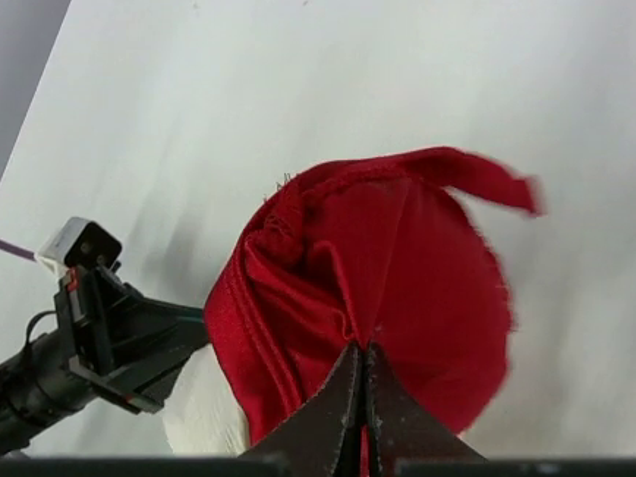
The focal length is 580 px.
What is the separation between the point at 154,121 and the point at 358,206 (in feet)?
1.516

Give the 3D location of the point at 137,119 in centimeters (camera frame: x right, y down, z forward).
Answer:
(-18.0, -11.8, 60.1)

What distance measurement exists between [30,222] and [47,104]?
0.136m

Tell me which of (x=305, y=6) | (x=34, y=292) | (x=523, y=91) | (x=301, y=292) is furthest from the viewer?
(x=34, y=292)

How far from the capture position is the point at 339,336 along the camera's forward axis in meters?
0.153

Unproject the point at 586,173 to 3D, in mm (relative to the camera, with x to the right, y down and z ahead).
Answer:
(178, -43, 368)

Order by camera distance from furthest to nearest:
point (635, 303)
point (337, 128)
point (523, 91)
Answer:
point (337, 128), point (523, 91), point (635, 303)

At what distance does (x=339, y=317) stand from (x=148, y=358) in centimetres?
25.9

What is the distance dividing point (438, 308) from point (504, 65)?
305 millimetres

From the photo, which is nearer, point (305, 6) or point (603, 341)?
point (603, 341)

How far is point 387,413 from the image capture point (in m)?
0.095

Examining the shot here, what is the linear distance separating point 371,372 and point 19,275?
61.8 cm

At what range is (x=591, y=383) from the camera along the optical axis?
0.339 m

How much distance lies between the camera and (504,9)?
16.73 inches

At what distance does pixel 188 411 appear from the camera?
39.1cm

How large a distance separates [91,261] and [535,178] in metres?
0.343

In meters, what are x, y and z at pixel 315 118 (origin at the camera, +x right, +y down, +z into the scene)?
(-0.001, -0.100, 0.490)

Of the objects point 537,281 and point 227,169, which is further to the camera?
point 227,169

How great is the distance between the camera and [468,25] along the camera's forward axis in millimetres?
437

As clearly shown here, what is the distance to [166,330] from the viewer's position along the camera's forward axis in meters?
0.389

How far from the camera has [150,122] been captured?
590mm

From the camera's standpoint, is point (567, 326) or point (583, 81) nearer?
point (567, 326)

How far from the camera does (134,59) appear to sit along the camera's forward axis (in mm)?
623
